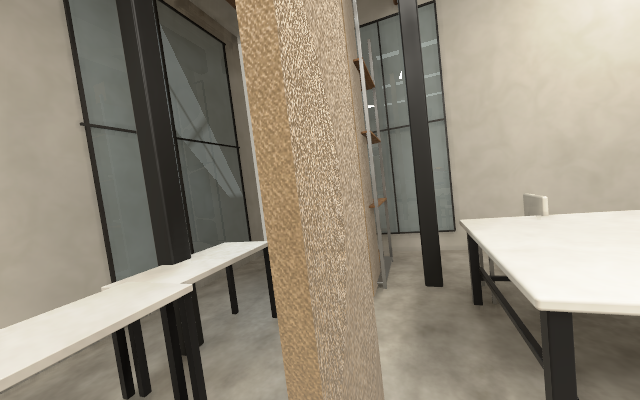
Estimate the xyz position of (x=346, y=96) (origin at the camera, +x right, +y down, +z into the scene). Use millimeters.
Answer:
(123, -478, 1159)

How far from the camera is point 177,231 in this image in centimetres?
196.9

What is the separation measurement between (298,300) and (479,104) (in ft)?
13.10

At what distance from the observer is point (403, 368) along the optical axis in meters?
1.58

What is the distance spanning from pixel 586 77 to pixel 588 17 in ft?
2.29

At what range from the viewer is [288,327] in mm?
632

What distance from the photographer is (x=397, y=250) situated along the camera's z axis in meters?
4.08

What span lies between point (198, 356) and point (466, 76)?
433.4 centimetres

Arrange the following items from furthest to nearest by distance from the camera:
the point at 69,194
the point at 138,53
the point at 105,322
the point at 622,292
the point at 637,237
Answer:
the point at 69,194 > the point at 138,53 > the point at 637,237 > the point at 105,322 > the point at 622,292

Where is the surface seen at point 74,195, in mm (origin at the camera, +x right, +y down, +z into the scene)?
(-2233, -41, 2280)

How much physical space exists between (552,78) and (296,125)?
13.771ft

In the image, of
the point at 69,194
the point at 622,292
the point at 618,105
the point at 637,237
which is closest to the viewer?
the point at 622,292

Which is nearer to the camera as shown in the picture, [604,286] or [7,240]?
[604,286]

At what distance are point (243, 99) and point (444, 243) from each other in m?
4.33

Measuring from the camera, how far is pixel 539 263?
3.649 ft

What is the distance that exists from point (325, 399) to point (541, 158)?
4094 millimetres

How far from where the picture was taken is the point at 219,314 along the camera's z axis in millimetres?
2611

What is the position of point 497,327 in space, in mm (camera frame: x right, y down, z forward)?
(1325, 952, 1871)

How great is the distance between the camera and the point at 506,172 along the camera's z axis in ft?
11.35

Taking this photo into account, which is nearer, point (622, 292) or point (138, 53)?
point (622, 292)

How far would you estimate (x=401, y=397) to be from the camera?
1378 millimetres

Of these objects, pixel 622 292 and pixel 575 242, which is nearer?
pixel 622 292

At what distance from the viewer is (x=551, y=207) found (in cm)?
332.3
